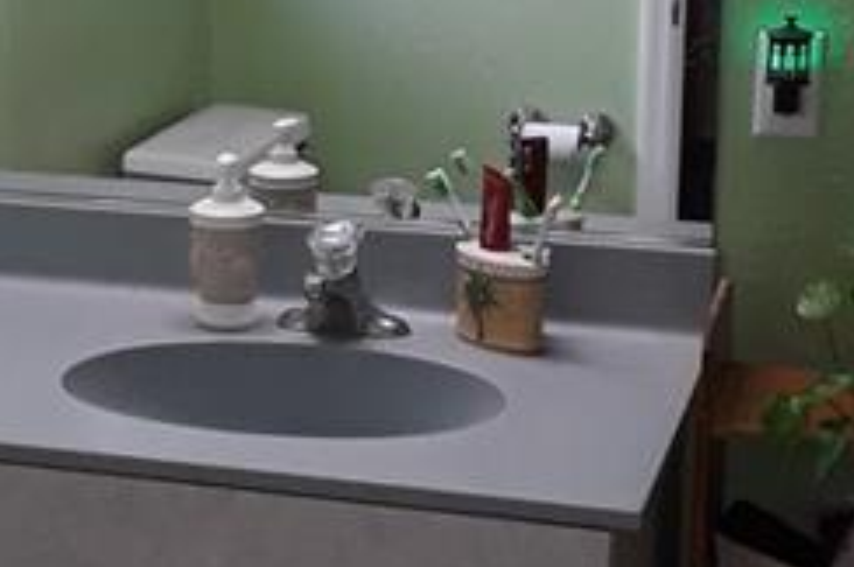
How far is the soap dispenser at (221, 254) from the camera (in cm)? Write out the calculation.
Opposite edges: (226, 160), (226, 328)
Physical span ≈ 18.7 cm
Span in pixels = 328 - 160 = 168 px
Focal length ≈ 2180 px
Depth = focal length * physical span / span in pixels = 2180 * 18.7 / 168 = 242.7 cm
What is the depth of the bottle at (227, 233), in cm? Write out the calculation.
Opposite edges: (226, 159), (226, 328)
Physical span ≈ 18.8 cm
Span in pixels = 328 - 159 = 169 px
Depth = focal length * physical span / span in pixels = 2180 * 18.8 / 169 = 242.5 cm
